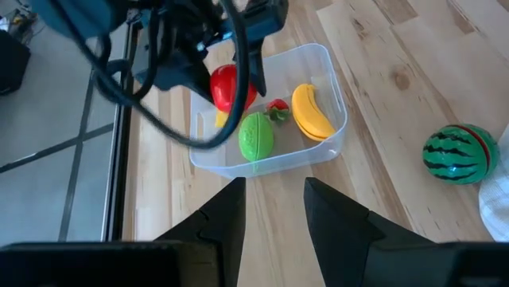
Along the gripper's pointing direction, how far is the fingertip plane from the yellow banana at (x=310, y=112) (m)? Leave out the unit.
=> 0.236
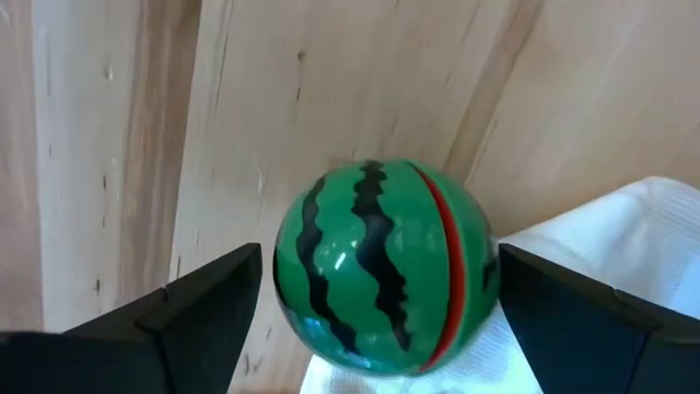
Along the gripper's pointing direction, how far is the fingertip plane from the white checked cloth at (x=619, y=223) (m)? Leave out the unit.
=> 0.017
